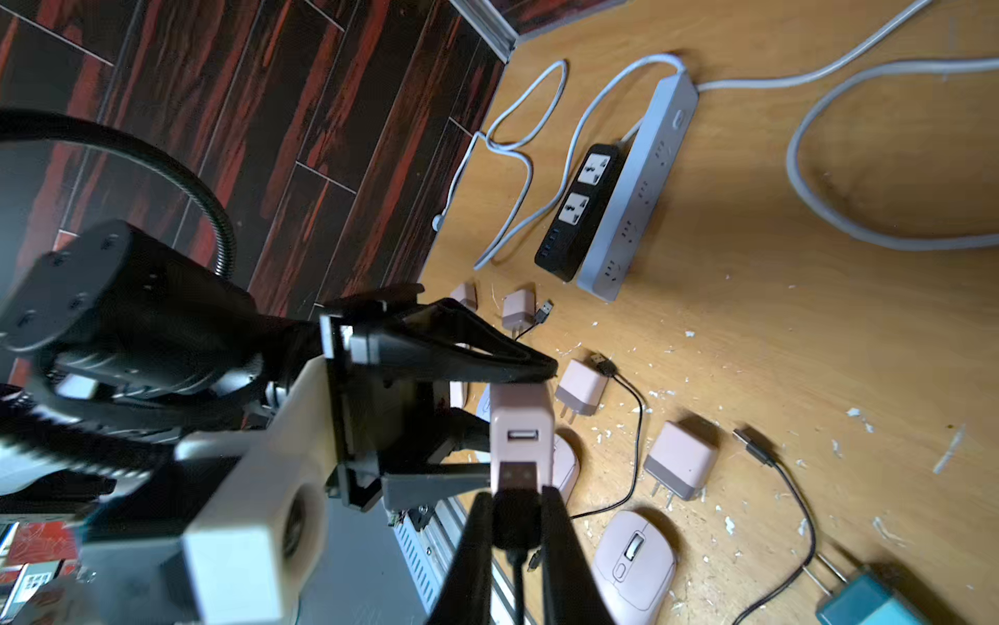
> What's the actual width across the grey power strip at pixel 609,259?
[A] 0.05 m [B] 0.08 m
[A]
